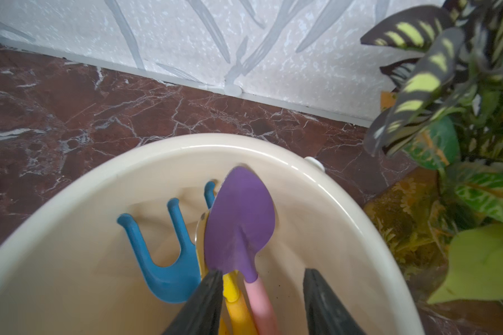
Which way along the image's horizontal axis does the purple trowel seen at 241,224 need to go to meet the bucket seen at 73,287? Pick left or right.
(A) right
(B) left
B
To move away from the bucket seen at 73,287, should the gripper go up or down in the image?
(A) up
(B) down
A
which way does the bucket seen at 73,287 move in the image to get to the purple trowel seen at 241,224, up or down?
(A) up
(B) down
A
